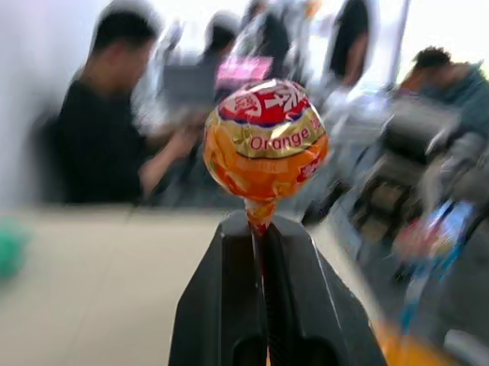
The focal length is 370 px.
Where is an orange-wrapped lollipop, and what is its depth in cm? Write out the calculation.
Location: (265, 139)
Edges: (221, 184), (314, 108)
Size in the image = sqrt((314 - 221)^2 + (184 - 108)^2) = 120 px
Actual size: about 2.7 cm
Depth = focal length * actual size / size in the image = 370 * 2.7 / 120 = 8.3 cm
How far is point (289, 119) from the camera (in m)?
0.079
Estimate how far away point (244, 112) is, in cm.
8.0
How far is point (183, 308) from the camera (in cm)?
6.6
